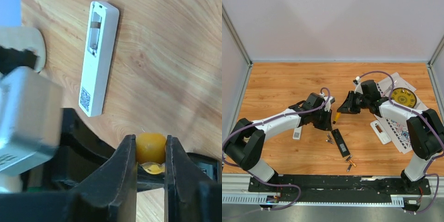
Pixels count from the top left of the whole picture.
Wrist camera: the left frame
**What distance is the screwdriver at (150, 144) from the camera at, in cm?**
The depth is 13 cm.

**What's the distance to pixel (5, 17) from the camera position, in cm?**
It's roughly 65 cm from the lens.

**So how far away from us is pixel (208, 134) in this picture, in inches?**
Its depth is about 9 in.

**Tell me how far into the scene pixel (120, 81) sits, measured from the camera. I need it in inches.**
It's 13 in away.

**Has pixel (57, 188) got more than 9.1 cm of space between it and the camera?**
yes

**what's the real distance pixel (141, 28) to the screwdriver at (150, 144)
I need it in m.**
About 0.19 m, straight-line.

